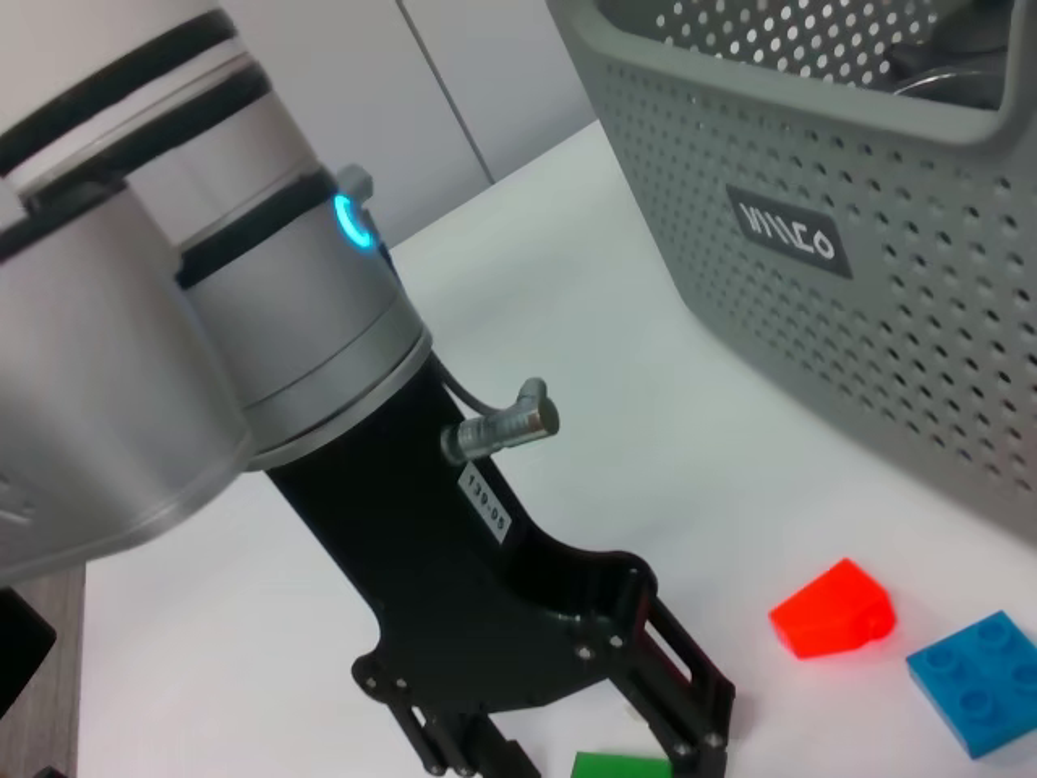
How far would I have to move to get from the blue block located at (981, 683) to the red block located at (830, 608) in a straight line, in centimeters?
Best guess: 5 cm.
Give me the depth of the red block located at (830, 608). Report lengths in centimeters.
The red block located at (830, 608) sits about 30 cm away.
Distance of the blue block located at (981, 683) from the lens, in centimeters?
27 cm from the camera.
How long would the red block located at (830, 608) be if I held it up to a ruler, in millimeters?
Looks like 34 mm.
